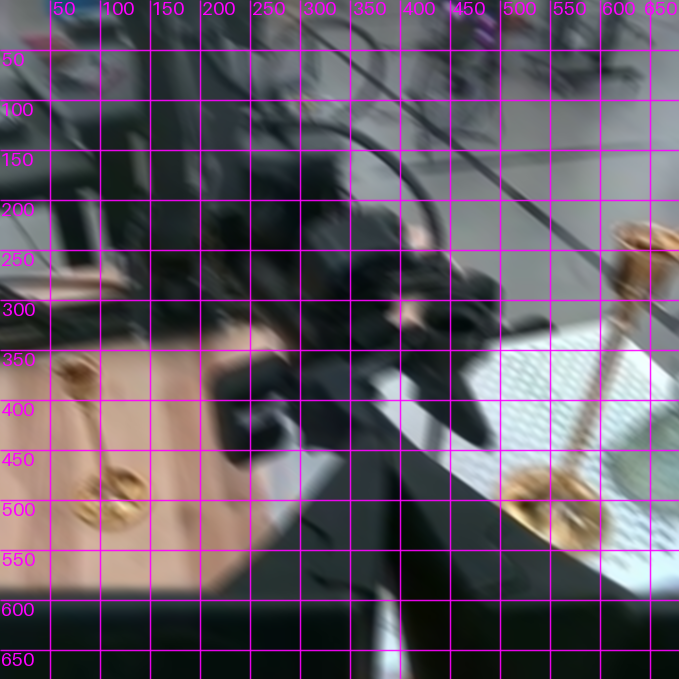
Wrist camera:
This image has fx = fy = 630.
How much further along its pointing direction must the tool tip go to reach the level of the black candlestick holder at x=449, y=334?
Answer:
Counting only the direction the gripper points, the black candlestick holder at x=449, y=334 is ahead of the jaw tips by 24.9 centimeters.
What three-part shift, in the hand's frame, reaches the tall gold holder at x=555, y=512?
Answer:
My fingers reach the tall gold holder at x=555, y=512 once I move 12.9 centimeters right, 16.8 centimeters down and 22.8 centimeters forward.
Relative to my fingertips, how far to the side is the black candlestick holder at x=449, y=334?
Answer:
Centering the tool tip on the black candlestick holder at x=449, y=334 calls for a sideways translation of 6.1 centimeters right.
